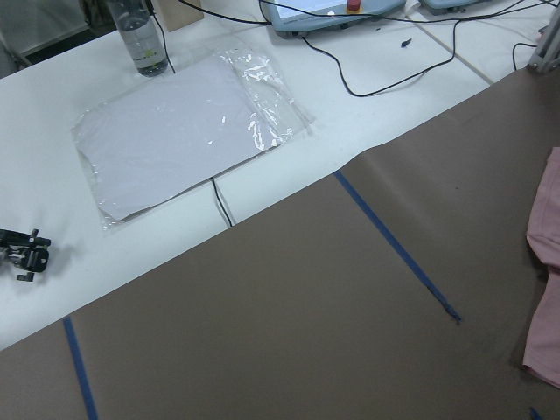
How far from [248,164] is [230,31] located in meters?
0.385

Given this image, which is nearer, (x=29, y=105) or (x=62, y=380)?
(x=62, y=380)

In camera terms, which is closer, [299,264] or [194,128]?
[299,264]

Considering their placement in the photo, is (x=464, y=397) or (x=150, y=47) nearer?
(x=464, y=397)

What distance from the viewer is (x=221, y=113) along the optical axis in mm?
793

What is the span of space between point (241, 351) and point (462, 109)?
0.474m

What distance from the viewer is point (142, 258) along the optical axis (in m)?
0.657

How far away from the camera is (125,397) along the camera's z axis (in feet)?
1.492

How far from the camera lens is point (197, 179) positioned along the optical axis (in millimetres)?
722

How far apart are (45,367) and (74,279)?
7.59 inches

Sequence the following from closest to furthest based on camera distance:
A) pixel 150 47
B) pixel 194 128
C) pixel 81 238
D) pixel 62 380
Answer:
pixel 62 380
pixel 81 238
pixel 194 128
pixel 150 47

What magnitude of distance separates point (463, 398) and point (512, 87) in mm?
473

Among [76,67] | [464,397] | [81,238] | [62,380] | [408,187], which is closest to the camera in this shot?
[464,397]

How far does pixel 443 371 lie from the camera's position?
0.437 metres

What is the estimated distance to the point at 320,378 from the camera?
44.6cm

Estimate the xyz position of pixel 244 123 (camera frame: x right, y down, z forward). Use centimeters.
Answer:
(-6.8, -16.9, 77.8)

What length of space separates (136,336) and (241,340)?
12.8 cm

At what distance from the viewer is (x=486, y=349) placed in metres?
0.444

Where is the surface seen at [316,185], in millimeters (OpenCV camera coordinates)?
(51, -39, 575)

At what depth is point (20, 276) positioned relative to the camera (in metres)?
0.624

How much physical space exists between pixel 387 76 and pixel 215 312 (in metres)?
0.587

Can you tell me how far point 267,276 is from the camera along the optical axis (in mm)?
513

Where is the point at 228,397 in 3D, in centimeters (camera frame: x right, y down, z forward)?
(-5.6, 20.3, 44.5)
